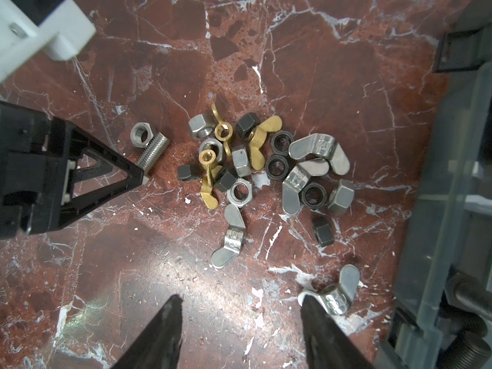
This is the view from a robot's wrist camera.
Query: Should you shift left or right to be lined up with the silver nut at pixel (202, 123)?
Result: I'd say left.
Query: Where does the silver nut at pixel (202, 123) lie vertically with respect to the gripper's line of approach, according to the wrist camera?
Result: Nudge it 2.0 in up.
